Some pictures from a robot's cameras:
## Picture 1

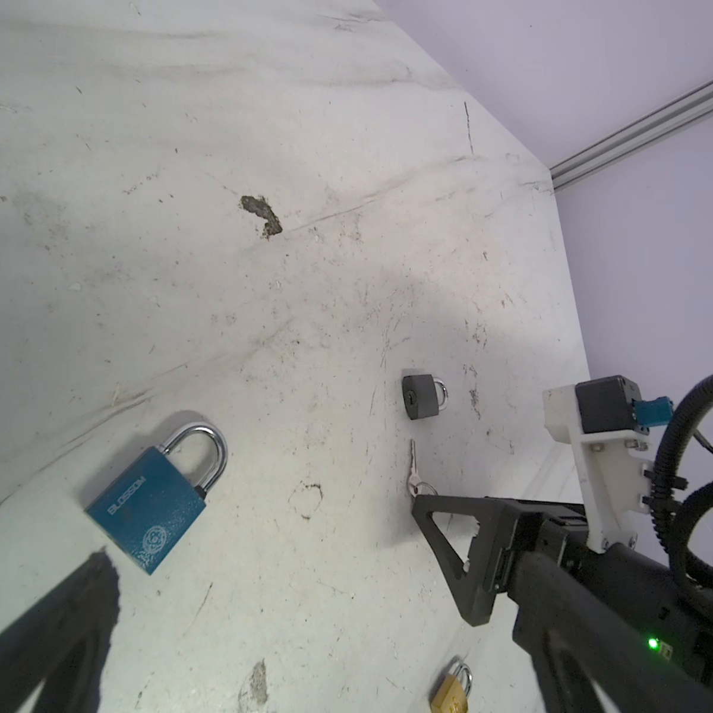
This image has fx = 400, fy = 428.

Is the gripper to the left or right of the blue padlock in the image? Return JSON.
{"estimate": "right"}

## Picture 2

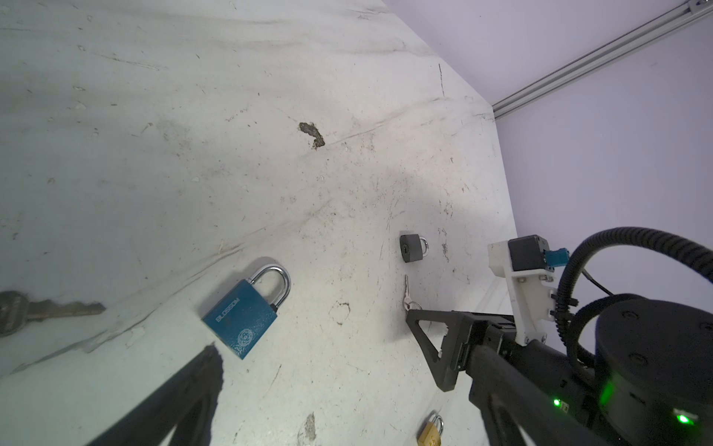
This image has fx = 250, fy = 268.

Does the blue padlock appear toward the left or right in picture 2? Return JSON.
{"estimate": "left"}

